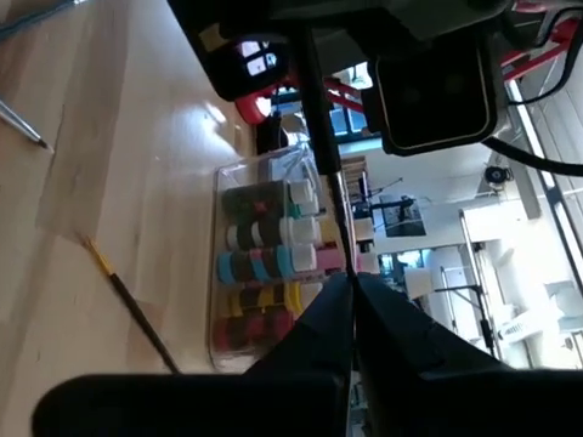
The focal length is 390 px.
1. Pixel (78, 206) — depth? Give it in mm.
approximately 239 mm
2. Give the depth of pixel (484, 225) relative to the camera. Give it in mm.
approximately 4414 mm
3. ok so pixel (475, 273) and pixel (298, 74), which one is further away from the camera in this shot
pixel (475, 273)
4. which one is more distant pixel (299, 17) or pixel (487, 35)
pixel (487, 35)
